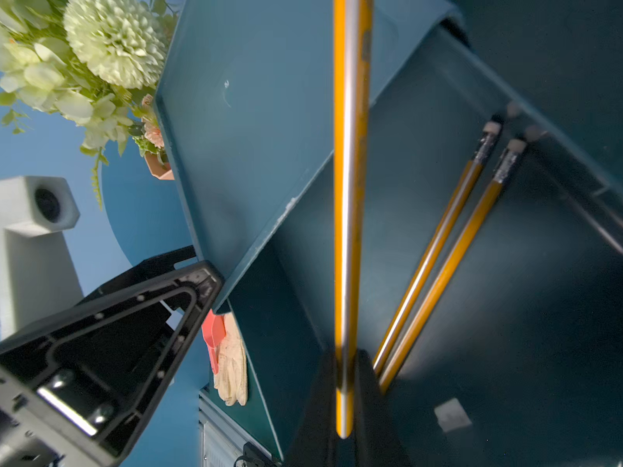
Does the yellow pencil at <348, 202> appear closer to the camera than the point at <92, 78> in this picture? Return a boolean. True
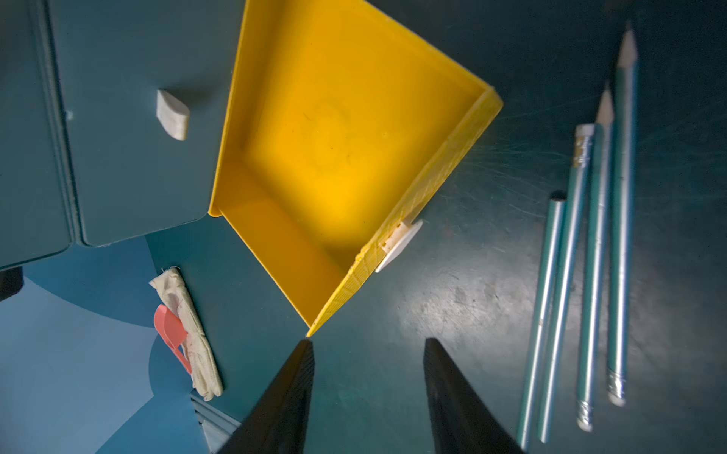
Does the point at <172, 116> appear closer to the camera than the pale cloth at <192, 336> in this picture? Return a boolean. True
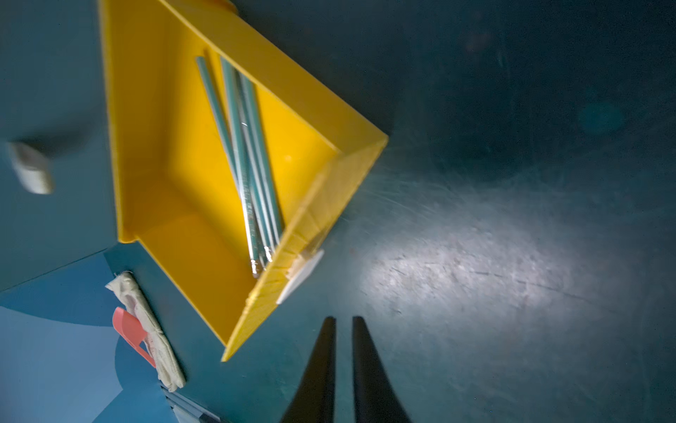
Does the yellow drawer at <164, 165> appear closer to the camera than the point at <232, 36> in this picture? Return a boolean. False
